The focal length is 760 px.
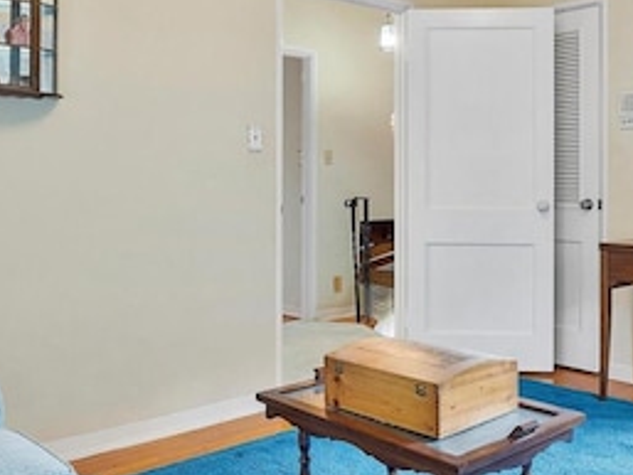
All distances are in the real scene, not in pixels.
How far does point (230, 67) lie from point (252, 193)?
0.58 meters

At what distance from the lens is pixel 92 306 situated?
3149 mm

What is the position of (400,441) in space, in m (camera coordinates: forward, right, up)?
(1.68, 0.19, -0.44)

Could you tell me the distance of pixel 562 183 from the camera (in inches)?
158

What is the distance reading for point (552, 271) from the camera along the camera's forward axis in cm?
397

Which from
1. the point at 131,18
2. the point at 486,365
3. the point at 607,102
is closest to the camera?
the point at 486,365

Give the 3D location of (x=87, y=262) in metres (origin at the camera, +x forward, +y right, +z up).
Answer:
(3.12, -0.86, -0.08)

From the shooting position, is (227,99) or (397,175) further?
(397,175)

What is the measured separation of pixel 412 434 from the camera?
1.71 metres

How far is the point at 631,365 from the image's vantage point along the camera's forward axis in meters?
3.75

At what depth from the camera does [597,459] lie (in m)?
2.77

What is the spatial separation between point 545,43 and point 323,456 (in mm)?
2389

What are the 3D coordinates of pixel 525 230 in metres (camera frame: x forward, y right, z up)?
(3.97, 1.14, 0.04)

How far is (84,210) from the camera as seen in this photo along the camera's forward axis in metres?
3.11

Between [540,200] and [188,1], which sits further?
[540,200]

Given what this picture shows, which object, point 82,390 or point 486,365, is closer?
point 486,365

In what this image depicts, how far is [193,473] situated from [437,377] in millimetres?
1446

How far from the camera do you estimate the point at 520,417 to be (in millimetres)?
1808

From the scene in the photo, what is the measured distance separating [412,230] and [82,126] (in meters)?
1.81

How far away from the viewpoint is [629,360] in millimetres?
3768

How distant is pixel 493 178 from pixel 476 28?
2.72 feet

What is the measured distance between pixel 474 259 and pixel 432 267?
233 mm

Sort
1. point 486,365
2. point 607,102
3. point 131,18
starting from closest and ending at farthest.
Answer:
point 486,365 → point 131,18 → point 607,102
